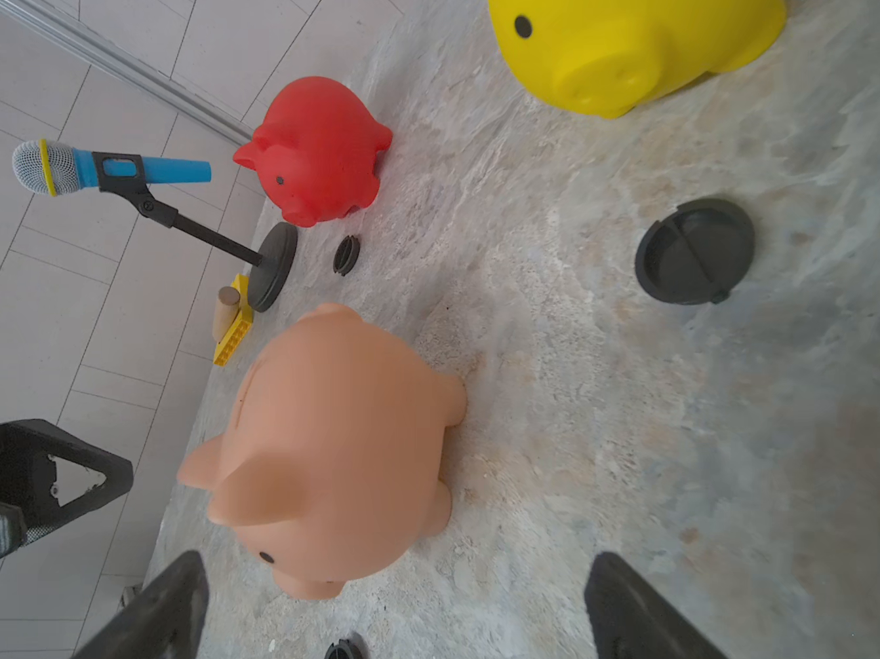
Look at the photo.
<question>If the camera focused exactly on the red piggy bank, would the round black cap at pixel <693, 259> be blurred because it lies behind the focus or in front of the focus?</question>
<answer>in front of the focus</answer>
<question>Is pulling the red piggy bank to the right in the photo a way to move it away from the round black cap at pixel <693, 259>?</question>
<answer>no</answer>
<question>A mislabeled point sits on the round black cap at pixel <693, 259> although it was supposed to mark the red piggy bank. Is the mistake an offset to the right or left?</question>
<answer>right</answer>
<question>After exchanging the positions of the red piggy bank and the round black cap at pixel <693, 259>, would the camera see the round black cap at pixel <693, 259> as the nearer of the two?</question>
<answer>no</answer>
